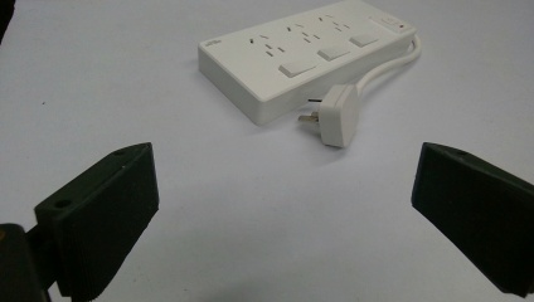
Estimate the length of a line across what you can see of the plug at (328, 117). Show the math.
True size ≈ 4.0 cm
Edges: (324, 143), (333, 86)
Size in the image = √((333 − 324)² + (143 − 86)²) = 58 px
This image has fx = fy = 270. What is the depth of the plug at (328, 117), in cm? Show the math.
Depth = focal length × true size ÷ size in the image = 270 × 4.0 ÷ 58 = 18.6 cm
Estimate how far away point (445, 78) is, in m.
0.27
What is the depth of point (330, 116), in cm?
17.7
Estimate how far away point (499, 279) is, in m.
0.07
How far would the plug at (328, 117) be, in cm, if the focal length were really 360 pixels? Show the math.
Depth = focal length × true size ÷ size in the image = 360 × 4.0 ÷ 58 = 24.8 cm
